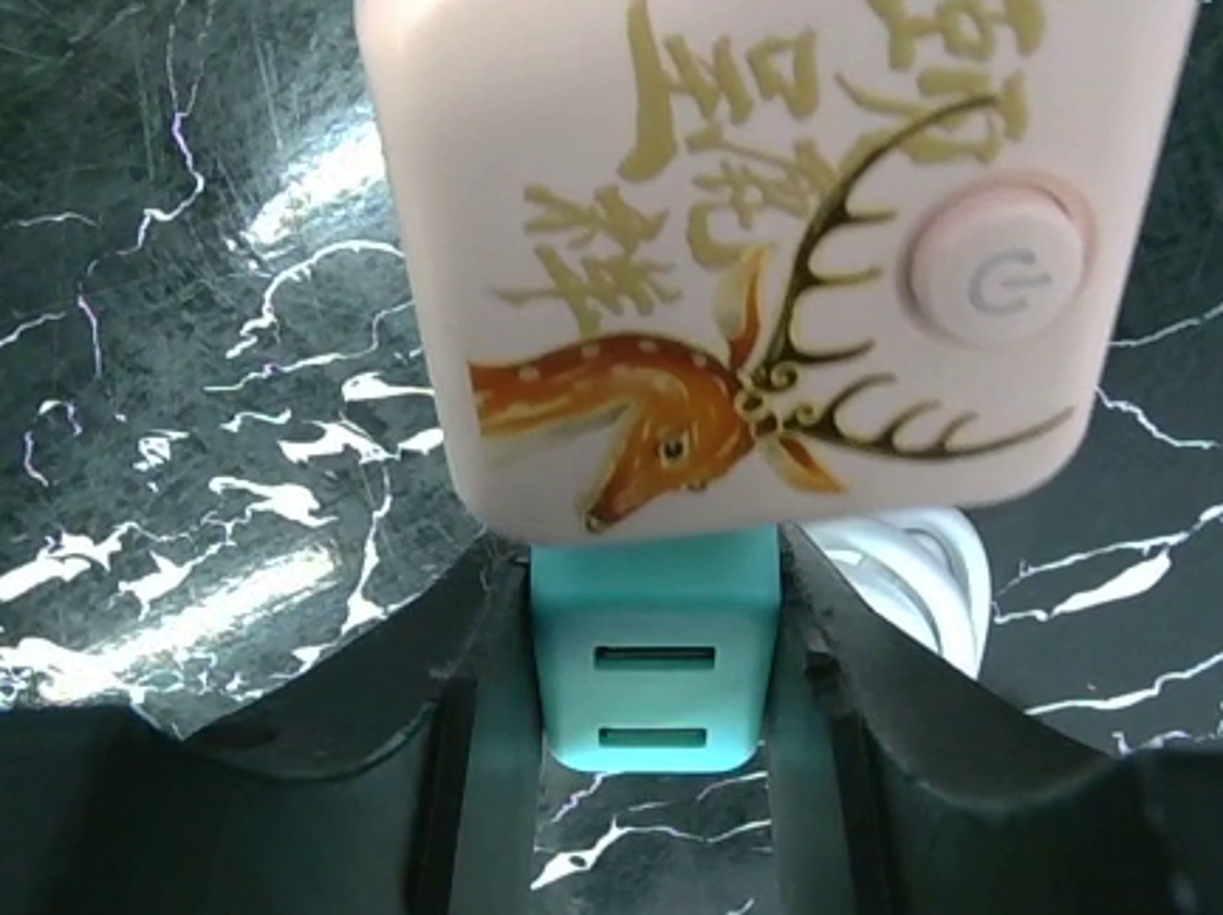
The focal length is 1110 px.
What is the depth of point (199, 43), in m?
0.159
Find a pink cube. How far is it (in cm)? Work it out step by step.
Location: (752, 131)
Edges: (383, 143), (1165, 115)
Size in pixels = √((1165 − 383)² + (143 − 115)²) = 783 px
Actual size ≈ 5.4 cm
Depth = focal length × actual size / size in pixels = 1110 × 5.4 / 783 = 7.7 cm
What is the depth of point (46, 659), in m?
0.244
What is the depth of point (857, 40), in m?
0.070
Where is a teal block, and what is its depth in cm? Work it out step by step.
Location: (653, 704)
Edges: (538, 663), (772, 647)
Size in pixels = √((772 − 538)² + (663 − 647)²) = 235 px
Actual size ≈ 2.6 cm
Depth = focal length × actual size / size in pixels = 1110 × 2.6 / 235 = 12.3 cm
